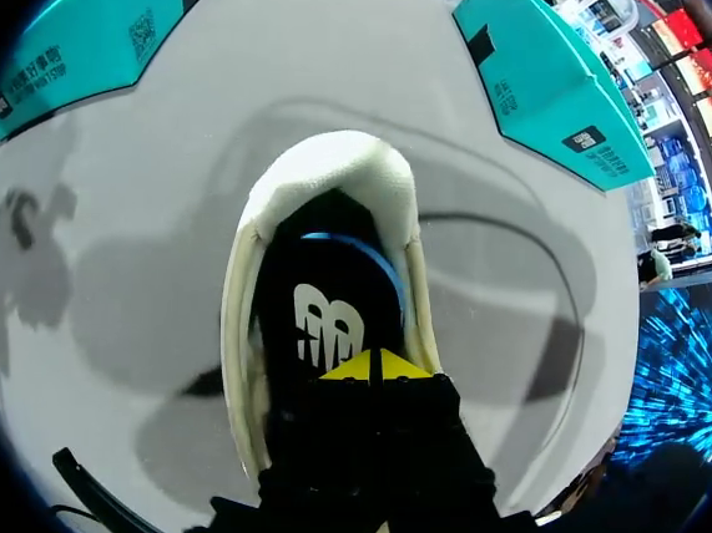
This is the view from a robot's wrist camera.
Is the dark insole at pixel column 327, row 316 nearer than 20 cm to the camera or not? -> Yes
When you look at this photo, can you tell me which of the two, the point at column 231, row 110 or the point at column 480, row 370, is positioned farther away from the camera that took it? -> The point at column 480, row 370
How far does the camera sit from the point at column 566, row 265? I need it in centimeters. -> 26.2 cm
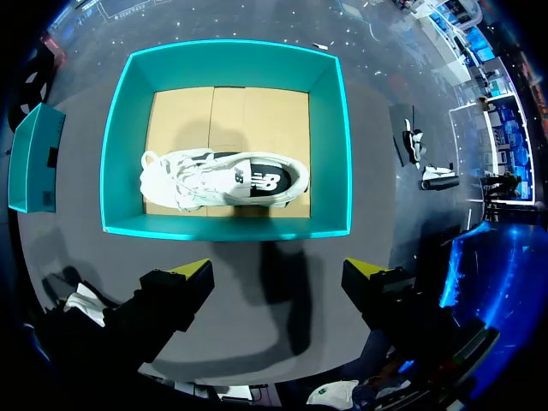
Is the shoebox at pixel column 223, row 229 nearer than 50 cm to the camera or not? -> Yes
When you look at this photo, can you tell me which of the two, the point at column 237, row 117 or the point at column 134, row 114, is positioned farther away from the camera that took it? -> The point at column 237, row 117
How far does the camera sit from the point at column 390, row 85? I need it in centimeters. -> 140.1 cm
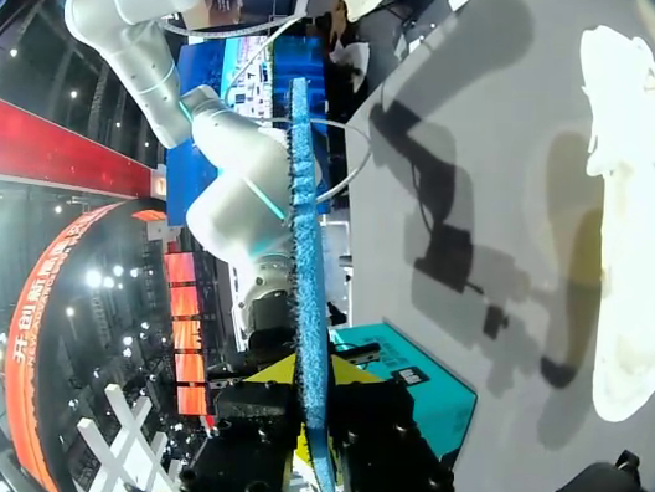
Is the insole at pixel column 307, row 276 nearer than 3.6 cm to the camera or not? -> No
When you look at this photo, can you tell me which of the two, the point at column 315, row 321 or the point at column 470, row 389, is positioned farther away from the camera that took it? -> The point at column 470, row 389
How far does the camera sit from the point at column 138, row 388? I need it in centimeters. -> 465.6 cm
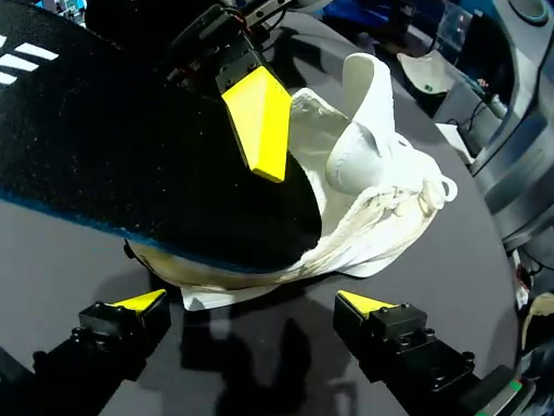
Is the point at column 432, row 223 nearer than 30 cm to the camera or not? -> Yes
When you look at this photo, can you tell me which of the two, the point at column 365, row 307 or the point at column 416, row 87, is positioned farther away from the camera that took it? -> The point at column 416, row 87
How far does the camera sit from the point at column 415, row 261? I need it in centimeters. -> 20.7 cm
